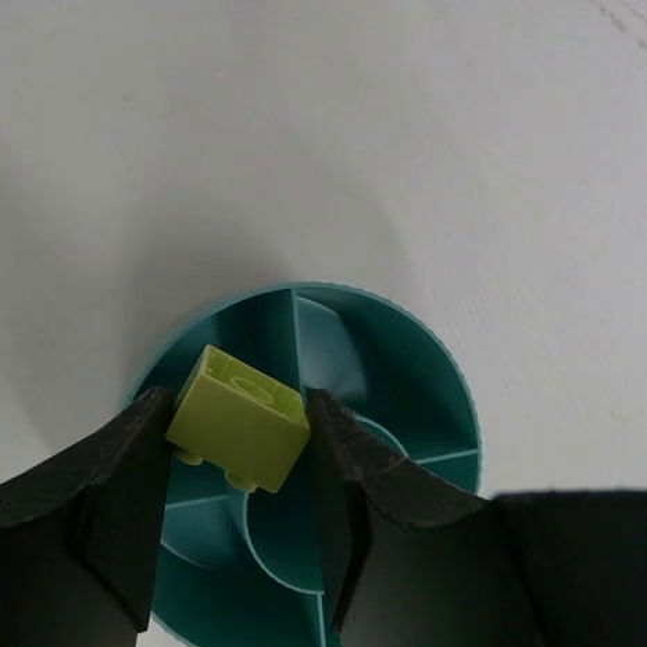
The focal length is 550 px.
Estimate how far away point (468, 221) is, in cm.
31.6
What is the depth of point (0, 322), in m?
0.258
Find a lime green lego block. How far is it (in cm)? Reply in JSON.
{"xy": [238, 419], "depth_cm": 13.2}
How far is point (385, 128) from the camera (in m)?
0.299
